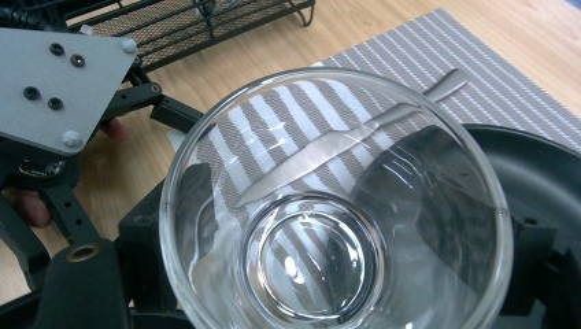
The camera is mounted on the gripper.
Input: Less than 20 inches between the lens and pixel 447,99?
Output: Yep.
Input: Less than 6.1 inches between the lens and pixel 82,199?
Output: Nope.
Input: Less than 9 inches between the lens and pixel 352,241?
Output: Yep.
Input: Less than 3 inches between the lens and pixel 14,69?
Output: Nope.
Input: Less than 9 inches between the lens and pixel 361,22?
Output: Nope.
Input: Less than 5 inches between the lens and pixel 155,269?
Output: Yep.
